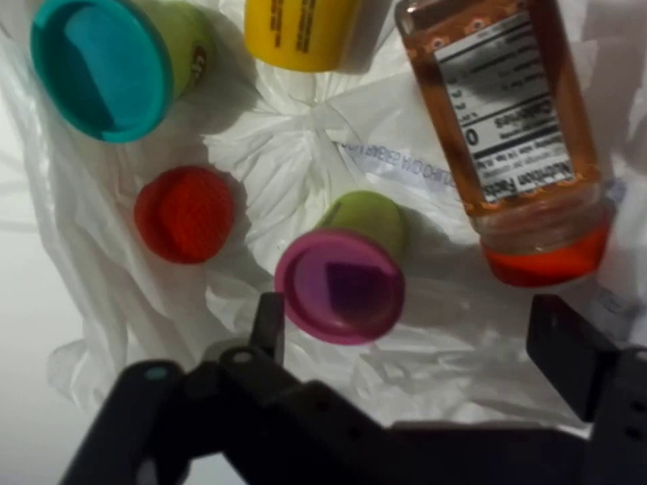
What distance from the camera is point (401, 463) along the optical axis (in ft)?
0.246

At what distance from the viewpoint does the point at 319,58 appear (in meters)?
0.169

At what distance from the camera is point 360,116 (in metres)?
0.202

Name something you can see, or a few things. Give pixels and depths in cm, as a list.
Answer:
- brown sauce bottle (506, 121): 15.3 cm
- red strawberry toy (186, 215): 21.4 cm
- pink-lidded tub (341, 286): 17.8 cm

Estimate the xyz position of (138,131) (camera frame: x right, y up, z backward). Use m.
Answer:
(-0.067, 0.040, -0.178)

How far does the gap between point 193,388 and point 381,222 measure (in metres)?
0.106

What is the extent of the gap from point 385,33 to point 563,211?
0.091m

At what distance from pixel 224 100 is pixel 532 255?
14.0cm

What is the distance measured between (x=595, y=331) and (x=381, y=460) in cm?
8.5

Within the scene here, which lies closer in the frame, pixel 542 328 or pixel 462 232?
pixel 542 328

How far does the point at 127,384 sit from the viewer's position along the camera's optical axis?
105 millimetres

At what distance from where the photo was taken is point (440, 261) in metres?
0.221

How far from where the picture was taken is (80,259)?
0.188 meters

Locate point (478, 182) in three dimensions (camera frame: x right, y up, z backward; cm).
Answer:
(5.1, 2.0, -16.5)

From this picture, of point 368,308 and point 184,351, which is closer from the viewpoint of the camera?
point 368,308

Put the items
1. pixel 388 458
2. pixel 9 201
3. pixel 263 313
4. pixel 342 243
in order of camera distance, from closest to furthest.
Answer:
pixel 388 458 → pixel 263 313 → pixel 342 243 → pixel 9 201

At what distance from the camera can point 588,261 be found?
170 mm

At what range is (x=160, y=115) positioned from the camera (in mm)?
177
